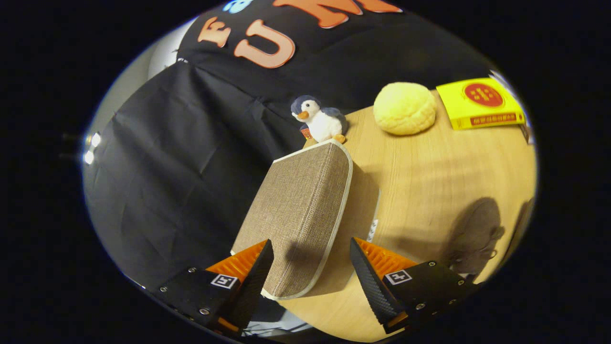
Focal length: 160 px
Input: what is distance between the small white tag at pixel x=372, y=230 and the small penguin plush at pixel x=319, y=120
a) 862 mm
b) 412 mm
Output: b)
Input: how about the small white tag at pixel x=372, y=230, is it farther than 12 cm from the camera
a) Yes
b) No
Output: a)
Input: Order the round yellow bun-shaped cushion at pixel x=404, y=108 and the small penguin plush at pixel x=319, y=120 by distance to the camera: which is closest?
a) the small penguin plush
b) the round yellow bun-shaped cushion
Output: b)
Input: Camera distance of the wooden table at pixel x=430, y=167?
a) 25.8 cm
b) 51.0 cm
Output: a)
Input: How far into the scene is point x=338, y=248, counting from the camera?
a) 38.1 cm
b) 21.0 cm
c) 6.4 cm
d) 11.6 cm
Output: b)
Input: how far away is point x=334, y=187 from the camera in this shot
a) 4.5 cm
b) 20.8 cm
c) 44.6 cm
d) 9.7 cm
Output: b)
